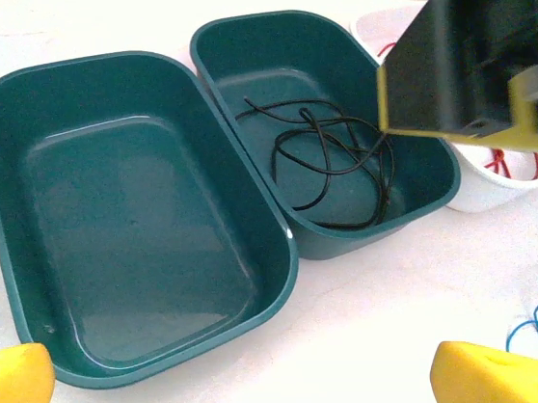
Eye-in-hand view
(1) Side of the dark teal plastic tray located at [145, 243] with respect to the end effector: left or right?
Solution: left
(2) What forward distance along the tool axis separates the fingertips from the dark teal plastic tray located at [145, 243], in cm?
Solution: 18.6
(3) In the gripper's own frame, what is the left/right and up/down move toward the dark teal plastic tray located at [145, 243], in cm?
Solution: 7.2 to the left, 7.0 down
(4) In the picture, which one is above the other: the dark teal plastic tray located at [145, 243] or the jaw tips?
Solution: the dark teal plastic tray located at [145, 243]
